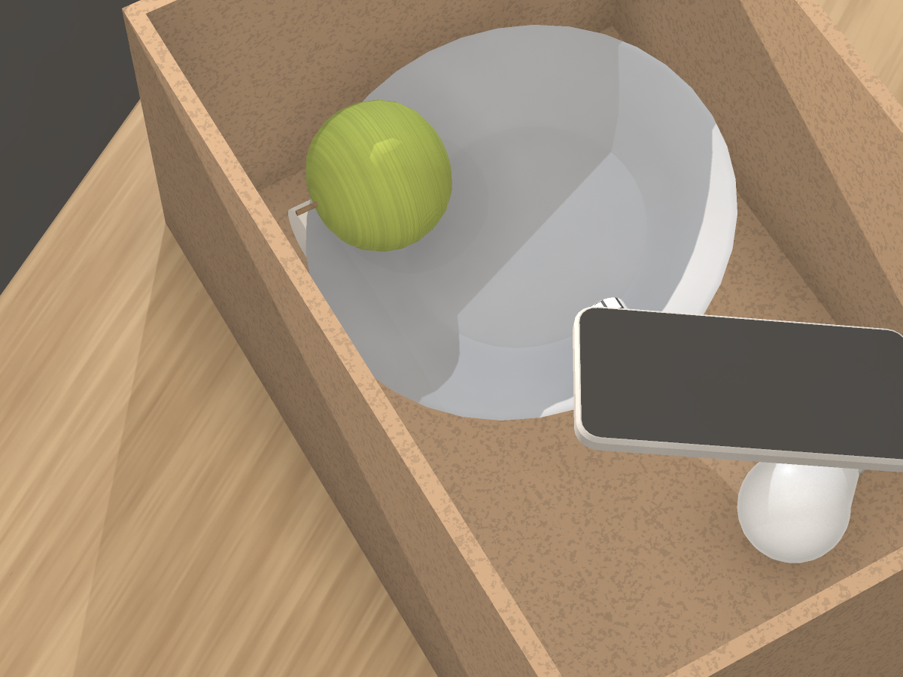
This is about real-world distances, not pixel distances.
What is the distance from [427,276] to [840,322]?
0.665 ft

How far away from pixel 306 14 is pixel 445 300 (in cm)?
14.4

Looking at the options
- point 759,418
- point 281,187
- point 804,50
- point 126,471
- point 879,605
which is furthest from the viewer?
point 281,187

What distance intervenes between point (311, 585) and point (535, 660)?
0.221m

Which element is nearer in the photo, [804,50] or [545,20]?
[804,50]

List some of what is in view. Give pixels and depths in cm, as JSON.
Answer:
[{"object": "bulb", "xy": [796, 508], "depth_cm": 100.8}, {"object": "phone", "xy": [738, 388], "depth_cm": 95.5}]

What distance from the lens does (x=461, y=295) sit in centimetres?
104.7

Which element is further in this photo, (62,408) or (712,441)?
(62,408)

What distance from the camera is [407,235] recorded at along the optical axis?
3.340 ft

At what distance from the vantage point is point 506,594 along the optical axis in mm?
859

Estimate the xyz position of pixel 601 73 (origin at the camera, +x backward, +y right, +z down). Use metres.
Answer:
(-1.062, 0.069, -0.121)

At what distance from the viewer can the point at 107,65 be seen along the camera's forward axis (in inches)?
71.34

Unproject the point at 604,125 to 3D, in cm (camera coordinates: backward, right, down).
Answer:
(-106.3, 7.0, -9.7)

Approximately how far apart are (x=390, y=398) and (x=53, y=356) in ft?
0.531

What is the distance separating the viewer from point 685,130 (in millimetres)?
1041

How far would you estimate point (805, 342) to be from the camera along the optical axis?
97.3 cm

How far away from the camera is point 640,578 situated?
1043 millimetres

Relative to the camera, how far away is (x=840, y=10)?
1.205 m
